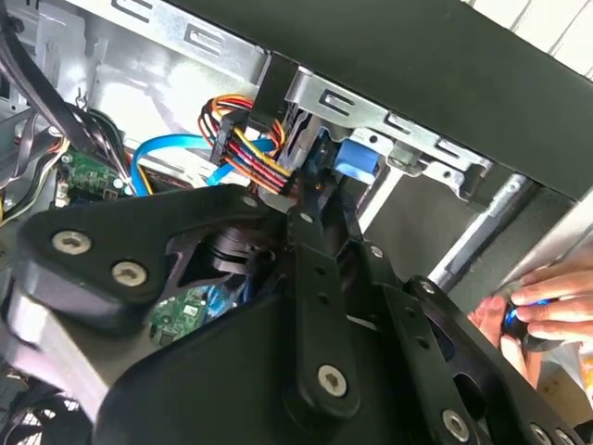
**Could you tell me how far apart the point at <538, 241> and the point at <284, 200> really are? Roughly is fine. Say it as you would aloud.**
Eleven centimetres

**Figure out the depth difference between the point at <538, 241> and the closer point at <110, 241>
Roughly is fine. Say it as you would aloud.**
Eight centimetres

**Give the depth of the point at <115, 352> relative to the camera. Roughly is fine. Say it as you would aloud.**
Six centimetres

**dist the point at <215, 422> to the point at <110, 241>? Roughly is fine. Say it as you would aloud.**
Four centimetres

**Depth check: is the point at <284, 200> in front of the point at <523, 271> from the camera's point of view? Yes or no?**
Yes

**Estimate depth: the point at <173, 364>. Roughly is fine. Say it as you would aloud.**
Six centimetres

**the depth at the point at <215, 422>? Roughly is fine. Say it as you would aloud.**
Six centimetres

